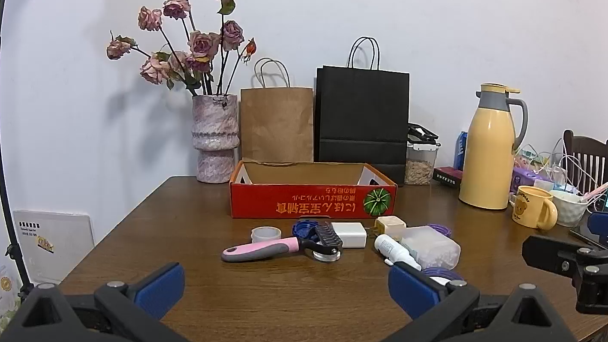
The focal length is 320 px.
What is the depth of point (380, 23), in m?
0.86
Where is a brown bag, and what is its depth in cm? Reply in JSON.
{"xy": [275, 117], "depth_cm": 87.0}
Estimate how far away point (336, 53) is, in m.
0.89
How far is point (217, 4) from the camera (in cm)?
82.7
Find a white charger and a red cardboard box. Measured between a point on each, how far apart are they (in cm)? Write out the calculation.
White charger: at (352, 233), depth ≈ 48.9 cm
Red cardboard box: at (263, 190), depth ≈ 59.6 cm
Offset across the image ≈ 15.8 cm
Depth offset = 59.6 - 48.9 = 10.7 cm
Distance = √(offset across the image² + depth offset²) = √(15.8² + 10.7²) = 19.1 cm
